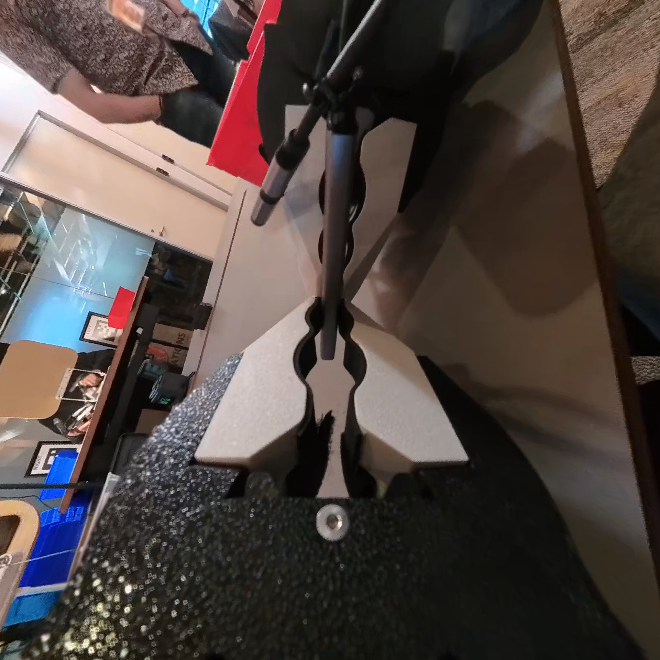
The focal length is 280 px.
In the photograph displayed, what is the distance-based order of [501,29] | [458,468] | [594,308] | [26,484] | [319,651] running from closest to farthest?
[319,651] → [458,468] → [594,308] → [501,29] → [26,484]

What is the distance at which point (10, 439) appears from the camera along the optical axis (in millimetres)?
2691

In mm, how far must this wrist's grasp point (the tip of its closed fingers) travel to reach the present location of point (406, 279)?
52

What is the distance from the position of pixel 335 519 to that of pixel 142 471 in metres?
0.043

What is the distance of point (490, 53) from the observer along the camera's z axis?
16.5 centimetres

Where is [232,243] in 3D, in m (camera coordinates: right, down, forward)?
(-0.220, -0.195, 0.628)

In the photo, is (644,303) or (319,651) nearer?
(319,651)

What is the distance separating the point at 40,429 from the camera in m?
2.793

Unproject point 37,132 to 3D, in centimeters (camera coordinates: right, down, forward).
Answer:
(-335.6, -226.3, 317.8)

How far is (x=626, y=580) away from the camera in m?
0.074

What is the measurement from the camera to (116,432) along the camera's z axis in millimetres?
1445

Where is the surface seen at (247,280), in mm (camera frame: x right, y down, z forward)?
(-133, -80, 447)

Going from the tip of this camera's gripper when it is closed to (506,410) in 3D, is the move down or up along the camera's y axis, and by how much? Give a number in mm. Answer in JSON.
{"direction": "down", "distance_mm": 46}

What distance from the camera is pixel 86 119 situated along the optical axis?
3.442m

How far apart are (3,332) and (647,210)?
169.95 inches

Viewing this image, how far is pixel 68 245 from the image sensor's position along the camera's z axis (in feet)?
10.503

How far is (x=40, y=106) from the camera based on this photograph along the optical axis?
320.0 cm

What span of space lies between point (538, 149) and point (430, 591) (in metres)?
0.168

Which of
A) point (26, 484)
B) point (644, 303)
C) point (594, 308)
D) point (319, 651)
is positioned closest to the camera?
point (319, 651)

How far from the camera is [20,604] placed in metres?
1.346

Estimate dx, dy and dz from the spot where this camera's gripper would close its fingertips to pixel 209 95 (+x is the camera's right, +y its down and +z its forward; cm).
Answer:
(-64.6, -124.6, 133.7)

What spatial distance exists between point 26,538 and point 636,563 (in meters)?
0.578

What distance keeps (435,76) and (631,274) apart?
0.434 ft

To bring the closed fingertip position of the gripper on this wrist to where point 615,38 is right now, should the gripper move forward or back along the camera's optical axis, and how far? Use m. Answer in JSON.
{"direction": "forward", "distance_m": 0.624}

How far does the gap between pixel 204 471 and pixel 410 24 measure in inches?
7.30

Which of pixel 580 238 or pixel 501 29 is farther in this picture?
pixel 501 29
